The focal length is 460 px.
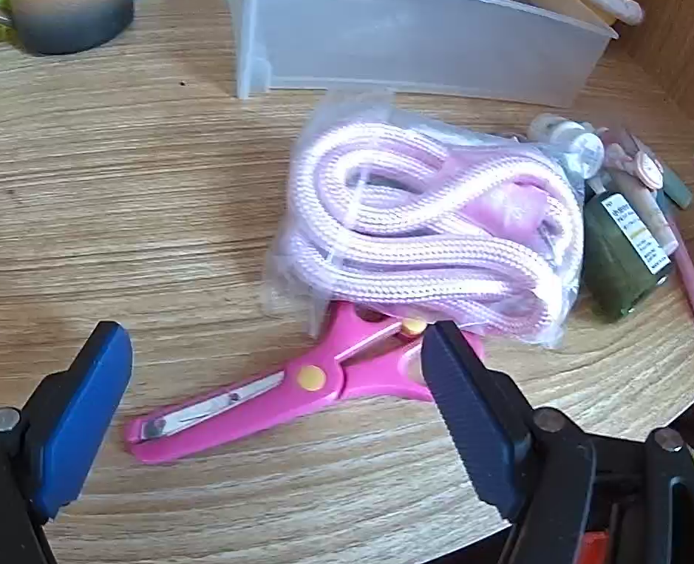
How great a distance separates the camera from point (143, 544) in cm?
11.1

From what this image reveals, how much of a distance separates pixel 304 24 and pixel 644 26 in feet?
1.535

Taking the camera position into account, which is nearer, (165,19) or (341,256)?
(341,256)

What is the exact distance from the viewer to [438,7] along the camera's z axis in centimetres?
20.5

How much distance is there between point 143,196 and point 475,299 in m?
0.140

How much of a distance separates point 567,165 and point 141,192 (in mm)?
209

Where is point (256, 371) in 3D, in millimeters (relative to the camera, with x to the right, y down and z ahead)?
(-30, 31, 151)

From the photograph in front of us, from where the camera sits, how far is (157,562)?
0.359ft

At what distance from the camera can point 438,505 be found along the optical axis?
0.139 meters

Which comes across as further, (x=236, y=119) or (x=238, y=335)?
(x=236, y=119)

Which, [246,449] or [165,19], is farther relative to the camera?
[165,19]

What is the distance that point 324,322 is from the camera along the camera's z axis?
0.545 ft

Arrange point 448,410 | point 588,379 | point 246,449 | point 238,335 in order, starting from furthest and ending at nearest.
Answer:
point 588,379 → point 238,335 → point 246,449 → point 448,410

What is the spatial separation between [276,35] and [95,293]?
0.493 feet

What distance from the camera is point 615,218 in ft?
0.588

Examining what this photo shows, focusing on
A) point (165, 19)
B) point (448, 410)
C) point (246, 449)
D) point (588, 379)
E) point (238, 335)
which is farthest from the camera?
point (165, 19)

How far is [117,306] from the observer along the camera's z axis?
0.493ft

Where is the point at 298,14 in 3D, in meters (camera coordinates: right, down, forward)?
(-0.020, -0.129, 0.192)

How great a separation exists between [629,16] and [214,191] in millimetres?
440

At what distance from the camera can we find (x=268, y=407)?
0.449 feet

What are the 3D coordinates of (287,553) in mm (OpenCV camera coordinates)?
(-15, 84, 121)

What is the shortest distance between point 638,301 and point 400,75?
0.180 m

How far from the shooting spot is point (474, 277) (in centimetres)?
15.0
